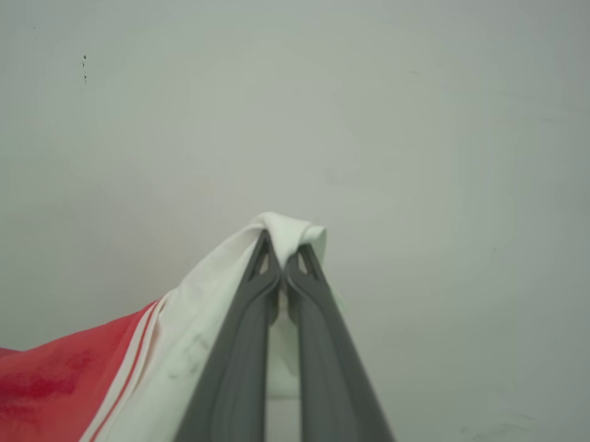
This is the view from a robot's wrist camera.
Pixel x=166, y=42 is at a depth of 38.1 cm.
Pixel x=572, y=75 sits 31.8 cm from the camera.
The scene depth at pixel x=344, y=267 is 38.7 cm.
Pixel x=440, y=21 sits 33.6 cm from the camera.
From the viewpoint of this photo, pixel x=449, y=155 is 34.2 cm away.
